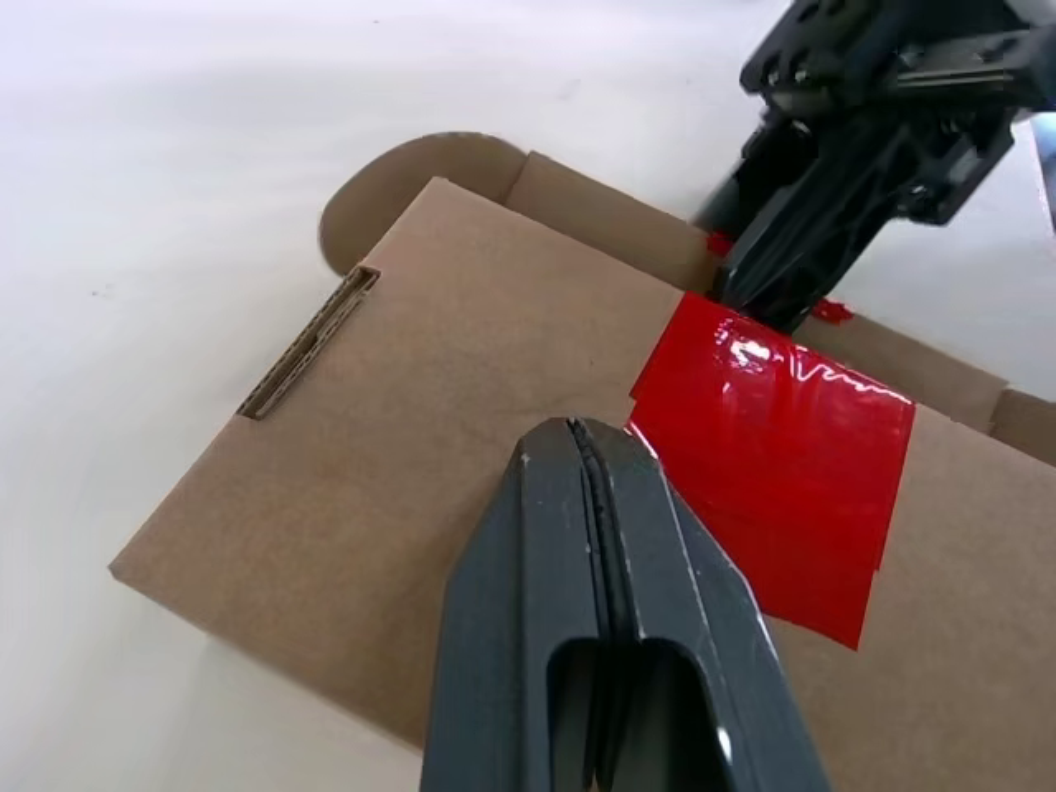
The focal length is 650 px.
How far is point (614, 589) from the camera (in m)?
0.061
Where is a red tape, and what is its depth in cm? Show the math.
Pixel: (779, 444)
Opposite edges: (635, 404), (886, 529)
Span in pixels = √((886 - 635)² + (529 - 404)²) = 280 px
Actual span ≈ 4.4 cm
Distance = focal length × actual span / span in pixels = 650 × 4.4 / 280 = 10.2 cm
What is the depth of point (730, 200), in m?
0.185
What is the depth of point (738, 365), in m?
0.116
